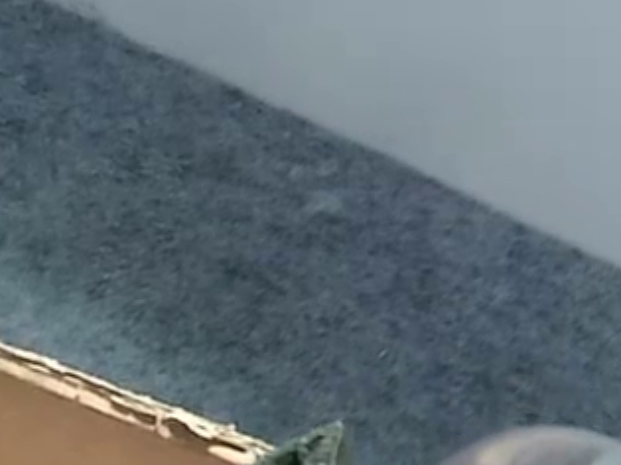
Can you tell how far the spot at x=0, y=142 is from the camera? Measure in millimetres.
244 millimetres.
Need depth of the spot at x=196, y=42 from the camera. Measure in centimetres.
28.2 centimetres.
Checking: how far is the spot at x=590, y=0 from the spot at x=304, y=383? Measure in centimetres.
12.1 centimetres.
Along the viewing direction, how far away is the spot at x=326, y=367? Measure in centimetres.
21.4 centimetres.
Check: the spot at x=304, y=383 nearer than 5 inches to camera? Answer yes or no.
No.
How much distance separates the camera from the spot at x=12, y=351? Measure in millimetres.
150 millimetres.
